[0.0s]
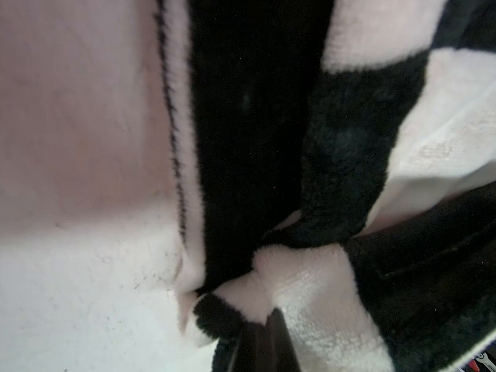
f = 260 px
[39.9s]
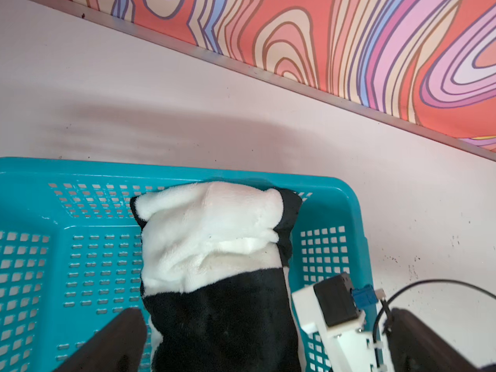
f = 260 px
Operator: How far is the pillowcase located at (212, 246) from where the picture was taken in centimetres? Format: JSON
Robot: {"result_cm": 25.1}
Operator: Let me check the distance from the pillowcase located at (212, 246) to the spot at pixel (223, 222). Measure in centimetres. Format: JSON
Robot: {"result_cm": 2.7}
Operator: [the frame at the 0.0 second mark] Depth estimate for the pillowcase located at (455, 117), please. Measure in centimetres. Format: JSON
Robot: {"result_cm": 9.5}
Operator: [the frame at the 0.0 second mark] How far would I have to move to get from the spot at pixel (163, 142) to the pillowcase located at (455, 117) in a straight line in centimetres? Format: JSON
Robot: {"result_cm": 10.6}
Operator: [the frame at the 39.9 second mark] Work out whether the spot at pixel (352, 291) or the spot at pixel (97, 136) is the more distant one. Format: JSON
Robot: {"result": "spot at pixel (97, 136)"}
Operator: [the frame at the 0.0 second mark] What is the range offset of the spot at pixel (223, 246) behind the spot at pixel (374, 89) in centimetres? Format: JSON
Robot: {"result_cm": 2.9}
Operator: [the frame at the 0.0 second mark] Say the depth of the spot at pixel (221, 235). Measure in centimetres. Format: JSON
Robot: {"result_cm": 9.3}
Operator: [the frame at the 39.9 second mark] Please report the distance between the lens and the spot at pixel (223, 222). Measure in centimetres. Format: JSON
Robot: {"result_cm": 24.2}
